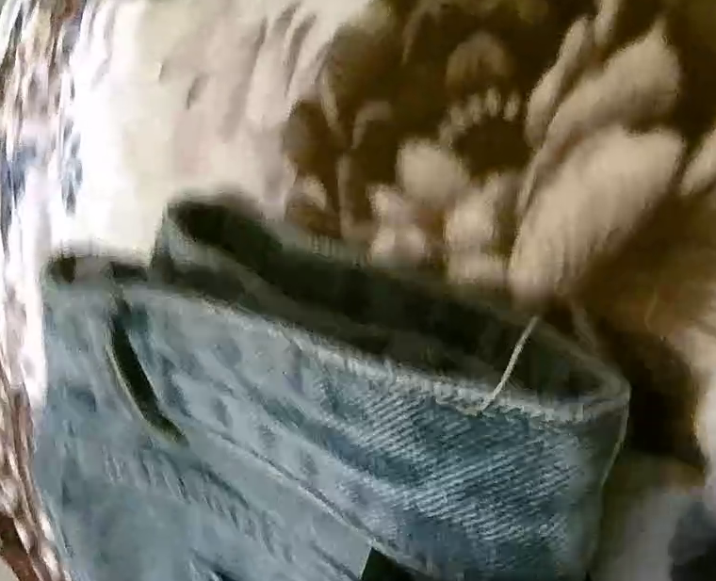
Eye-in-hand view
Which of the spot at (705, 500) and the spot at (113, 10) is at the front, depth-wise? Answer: spot at (705, 500)
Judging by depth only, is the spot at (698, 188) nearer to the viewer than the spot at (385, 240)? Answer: Yes
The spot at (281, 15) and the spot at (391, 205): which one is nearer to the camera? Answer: spot at (391, 205)
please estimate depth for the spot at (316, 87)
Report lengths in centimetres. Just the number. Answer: 19.0
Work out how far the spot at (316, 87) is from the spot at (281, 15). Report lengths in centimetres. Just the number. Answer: 4.5
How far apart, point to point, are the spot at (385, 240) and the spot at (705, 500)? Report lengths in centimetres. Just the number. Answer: 10.9
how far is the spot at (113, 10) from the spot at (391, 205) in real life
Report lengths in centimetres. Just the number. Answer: 27.3
